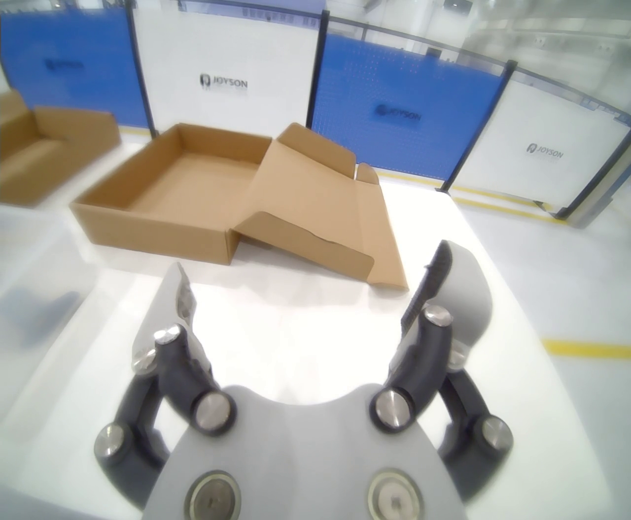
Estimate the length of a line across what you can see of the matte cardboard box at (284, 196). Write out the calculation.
Actual span ~ 48.9 cm
Endpoints: (112, 173), (386, 211)
Span in the image = sqrt((386 - 112)**2 + (211 - 173)**2) = 277 px
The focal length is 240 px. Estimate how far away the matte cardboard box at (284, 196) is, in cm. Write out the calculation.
Depth = focal length * actual span / span in the image = 240 * 48.9 / 277 = 42.4 cm
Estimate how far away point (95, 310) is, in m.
0.264
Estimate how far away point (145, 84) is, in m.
2.006
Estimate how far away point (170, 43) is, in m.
1.795
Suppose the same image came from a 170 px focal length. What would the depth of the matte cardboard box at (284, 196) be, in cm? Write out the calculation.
Depth = focal length * actual span / span in the image = 170 * 48.9 / 277 = 30.0 cm
